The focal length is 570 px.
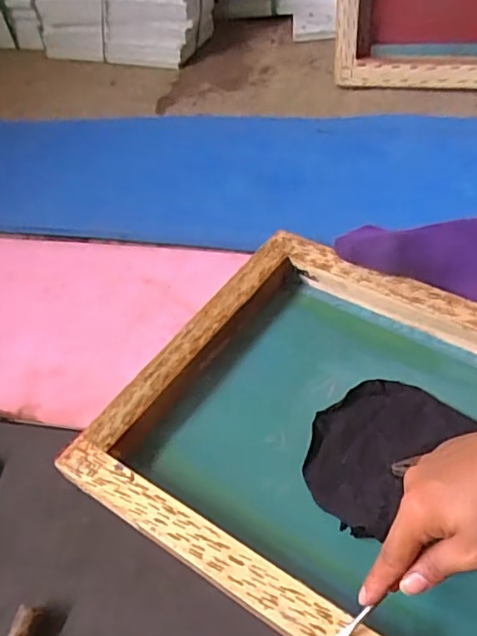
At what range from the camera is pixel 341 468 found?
0.515 meters

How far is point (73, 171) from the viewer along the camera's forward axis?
928 mm

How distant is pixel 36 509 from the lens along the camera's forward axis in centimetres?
53.4

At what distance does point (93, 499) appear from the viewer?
0.530 m

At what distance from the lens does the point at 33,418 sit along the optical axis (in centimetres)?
60.2

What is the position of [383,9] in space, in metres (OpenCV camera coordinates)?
(0.227, -0.468, 0.956)

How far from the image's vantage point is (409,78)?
3.012 ft

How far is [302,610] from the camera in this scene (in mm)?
408

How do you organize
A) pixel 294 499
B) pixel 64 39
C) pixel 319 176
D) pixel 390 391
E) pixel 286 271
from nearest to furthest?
1. pixel 294 499
2. pixel 390 391
3. pixel 286 271
4. pixel 319 176
5. pixel 64 39

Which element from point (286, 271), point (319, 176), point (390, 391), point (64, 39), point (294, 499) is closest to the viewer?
point (294, 499)

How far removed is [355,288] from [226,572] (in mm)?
338

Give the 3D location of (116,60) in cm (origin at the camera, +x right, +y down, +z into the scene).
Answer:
(-21.4, -44.5, 109.9)

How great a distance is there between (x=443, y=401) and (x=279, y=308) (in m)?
0.216

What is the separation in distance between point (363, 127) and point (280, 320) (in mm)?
355

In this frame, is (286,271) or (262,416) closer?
(262,416)

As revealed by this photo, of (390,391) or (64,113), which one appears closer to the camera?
(390,391)

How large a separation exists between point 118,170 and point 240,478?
0.583 metres

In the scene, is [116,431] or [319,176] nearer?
[116,431]

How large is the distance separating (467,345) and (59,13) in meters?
0.910

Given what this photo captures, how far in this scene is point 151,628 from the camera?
0.444 m

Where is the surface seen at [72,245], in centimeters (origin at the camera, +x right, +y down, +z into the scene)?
(-21.3, -8.8, 76.8)

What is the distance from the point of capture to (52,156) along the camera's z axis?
0.920 meters

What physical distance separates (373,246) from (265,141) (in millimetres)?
341
